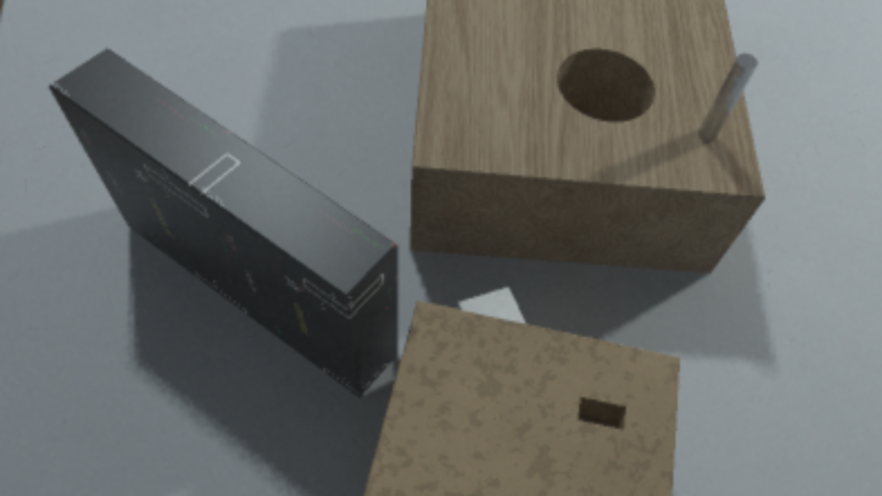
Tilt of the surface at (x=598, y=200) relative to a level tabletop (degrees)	90 degrees
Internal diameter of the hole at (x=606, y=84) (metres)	0.04 metres
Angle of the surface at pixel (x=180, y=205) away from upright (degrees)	0 degrees
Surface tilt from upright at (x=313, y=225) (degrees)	90 degrees
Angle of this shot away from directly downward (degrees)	33 degrees
